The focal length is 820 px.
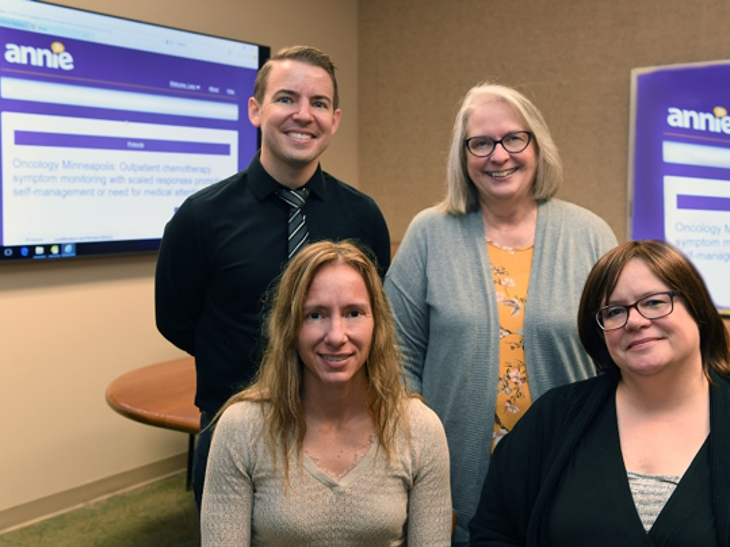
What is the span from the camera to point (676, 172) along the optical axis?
152 inches

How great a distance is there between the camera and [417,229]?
6.51ft

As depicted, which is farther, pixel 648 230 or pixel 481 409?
pixel 648 230

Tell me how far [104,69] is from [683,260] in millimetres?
2767

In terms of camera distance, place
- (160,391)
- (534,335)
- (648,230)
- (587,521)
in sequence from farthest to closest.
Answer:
1. (648,230)
2. (160,391)
3. (534,335)
4. (587,521)

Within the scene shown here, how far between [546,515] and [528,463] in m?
0.11

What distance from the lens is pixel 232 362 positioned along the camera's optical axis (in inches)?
79.8

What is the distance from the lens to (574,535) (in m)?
1.48

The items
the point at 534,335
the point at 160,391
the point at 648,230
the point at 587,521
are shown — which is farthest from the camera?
the point at 648,230

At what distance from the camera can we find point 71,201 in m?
3.44

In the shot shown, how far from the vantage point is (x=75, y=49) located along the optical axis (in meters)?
3.40

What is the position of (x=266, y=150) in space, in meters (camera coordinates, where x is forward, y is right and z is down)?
(2.04, -0.25, -0.31)

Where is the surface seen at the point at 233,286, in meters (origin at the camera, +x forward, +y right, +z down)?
(2.00, -0.32, 0.03)

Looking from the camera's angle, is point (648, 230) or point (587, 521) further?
point (648, 230)

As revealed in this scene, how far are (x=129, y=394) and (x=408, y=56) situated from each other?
273cm

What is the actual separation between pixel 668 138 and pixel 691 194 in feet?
0.95

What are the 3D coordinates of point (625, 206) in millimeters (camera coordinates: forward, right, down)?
(4082, 1301, -335)

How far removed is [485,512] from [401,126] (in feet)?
11.6

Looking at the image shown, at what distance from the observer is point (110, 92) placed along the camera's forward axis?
3.55m

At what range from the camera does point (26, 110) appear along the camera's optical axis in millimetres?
3244

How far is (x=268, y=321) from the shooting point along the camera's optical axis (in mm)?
1789

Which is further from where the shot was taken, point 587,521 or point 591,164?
point 591,164

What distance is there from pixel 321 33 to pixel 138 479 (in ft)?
8.76
